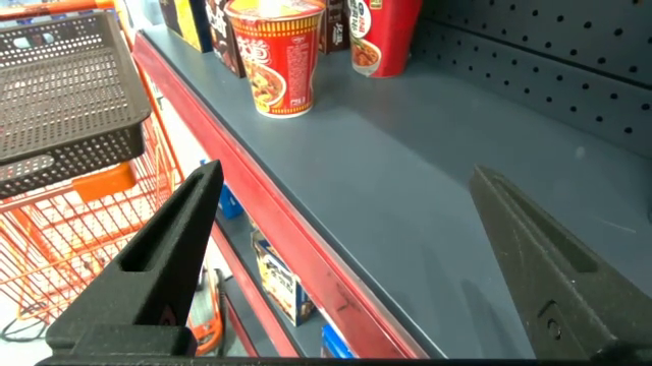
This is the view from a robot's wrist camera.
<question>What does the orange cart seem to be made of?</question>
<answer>It seems to be made of metal wire.</answer>
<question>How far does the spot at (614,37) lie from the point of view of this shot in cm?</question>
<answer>about 31.4 cm</answer>
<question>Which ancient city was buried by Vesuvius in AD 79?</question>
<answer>Pompeii was buried by the eruption of Vesuvius in AD 79.</answer>
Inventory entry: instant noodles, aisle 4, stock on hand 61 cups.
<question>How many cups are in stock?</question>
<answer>61 cups</answer>
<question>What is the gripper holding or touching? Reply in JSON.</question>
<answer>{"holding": null, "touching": null}</answer>
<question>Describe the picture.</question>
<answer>A gripper's open black jaws are in front of a grey shelf with a red front edge, with red noodle cups and boxes at the back and an orange cart holding a dark basket on the left.</answer>
